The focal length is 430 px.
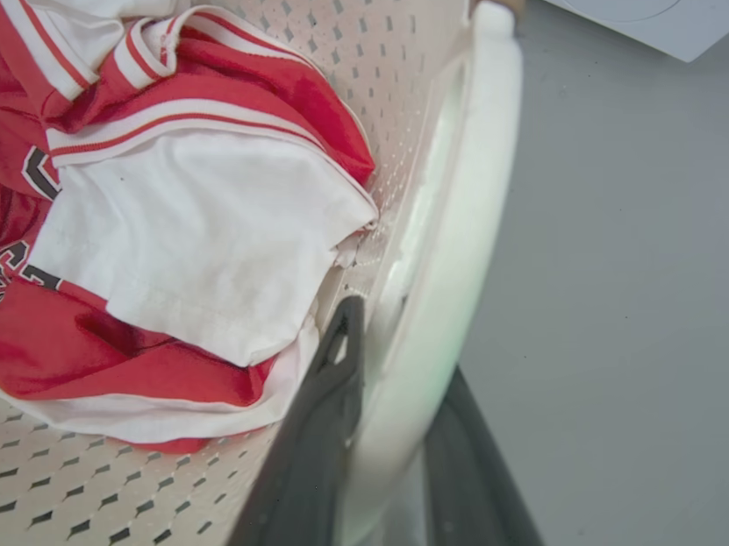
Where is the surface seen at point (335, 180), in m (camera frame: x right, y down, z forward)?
(-0.015, -0.048, 0.226)

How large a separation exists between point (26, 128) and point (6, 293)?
0.089m

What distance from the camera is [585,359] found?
0.281 meters

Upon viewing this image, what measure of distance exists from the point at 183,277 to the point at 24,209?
0.104 meters

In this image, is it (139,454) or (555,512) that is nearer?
(139,454)

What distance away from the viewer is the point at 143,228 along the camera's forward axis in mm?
209

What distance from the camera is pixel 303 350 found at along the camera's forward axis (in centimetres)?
21.1

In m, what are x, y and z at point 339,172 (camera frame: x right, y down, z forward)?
(-0.013, -0.053, 0.228)

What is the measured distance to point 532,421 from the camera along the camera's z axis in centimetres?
27.5

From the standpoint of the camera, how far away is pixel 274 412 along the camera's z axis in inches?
8.05

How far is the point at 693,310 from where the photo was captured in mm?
288

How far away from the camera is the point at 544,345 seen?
283 millimetres

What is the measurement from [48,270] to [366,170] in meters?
0.164

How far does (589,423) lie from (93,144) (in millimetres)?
330

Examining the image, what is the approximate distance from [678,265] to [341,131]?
0.248 metres

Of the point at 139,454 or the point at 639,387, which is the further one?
the point at 639,387

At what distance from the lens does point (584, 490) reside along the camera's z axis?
26.8 centimetres

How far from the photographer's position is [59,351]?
0.660 feet

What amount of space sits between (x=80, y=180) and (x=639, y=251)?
1.119 feet

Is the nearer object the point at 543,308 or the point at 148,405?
the point at 148,405

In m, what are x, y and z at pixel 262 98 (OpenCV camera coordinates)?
(-0.053, -0.091, 0.229)
